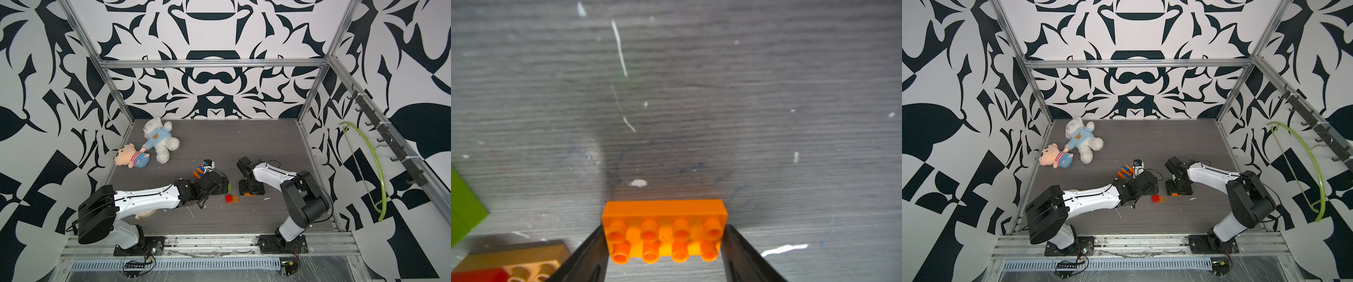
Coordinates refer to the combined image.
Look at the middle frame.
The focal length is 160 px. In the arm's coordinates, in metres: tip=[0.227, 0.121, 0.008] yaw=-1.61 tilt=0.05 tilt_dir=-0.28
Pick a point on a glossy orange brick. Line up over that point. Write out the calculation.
Glossy orange brick: at (663, 210)
Where the gripper would land: (671, 232)
Gap right in the picture ≈ -0.005 m
Gap up in the picture ≈ 0.023 m
Picture right, in the arm's axes = (cos(yaw), sin(yaw)) = (cos(-1.61), sin(-1.61)) = (-0.039, -0.999)
Picture up, in the arm's axes = (-sin(yaw), cos(yaw)) = (0.999, -0.039)
Move = gap right × picture right + gap up × picture up = -0.005 × (-0.039, -0.999) + 0.023 × (0.999, -0.039) = (0.023, 0.004) m
Goal = tip + move = (0.227, 0.121) + (0.023, 0.004) = (0.250, 0.125) m
Distance to move = √(0.023² + 0.004²) = 0.023 m
Already lined up (within 0.02 m)? 0.023 ≥ 0.02, so no
